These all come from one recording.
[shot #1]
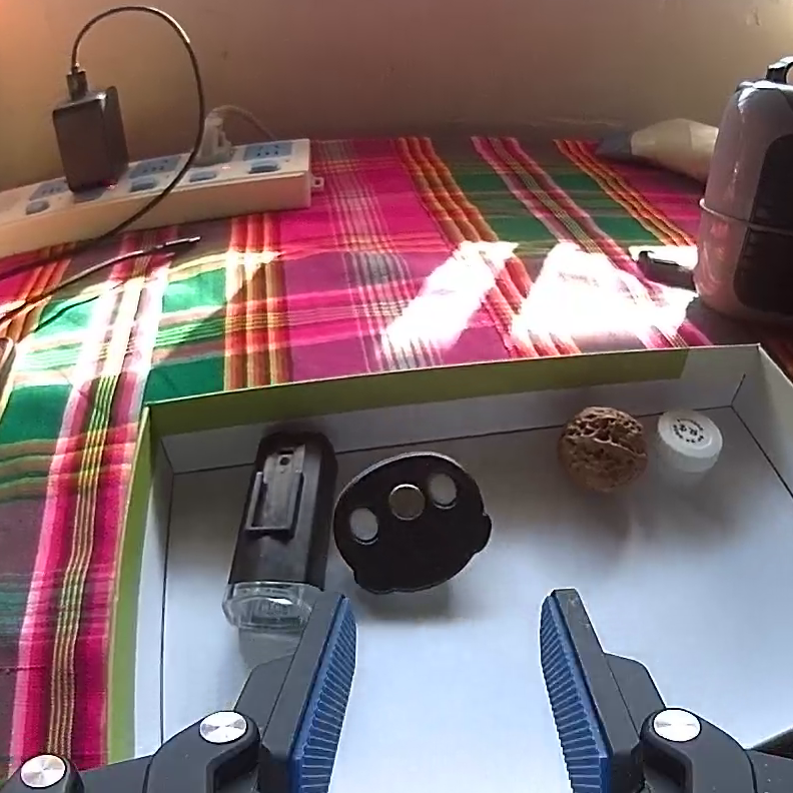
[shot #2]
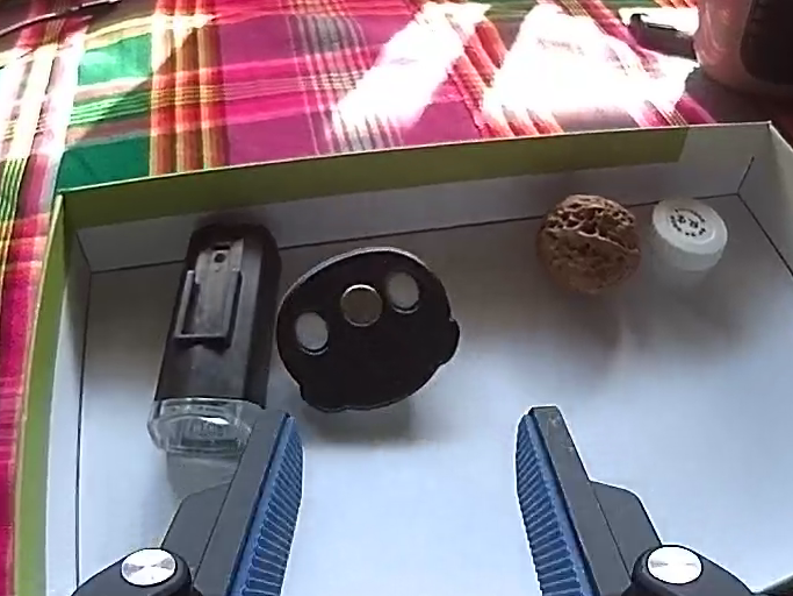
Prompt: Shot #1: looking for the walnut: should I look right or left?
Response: Right.

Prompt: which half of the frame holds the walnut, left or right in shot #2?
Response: Right.

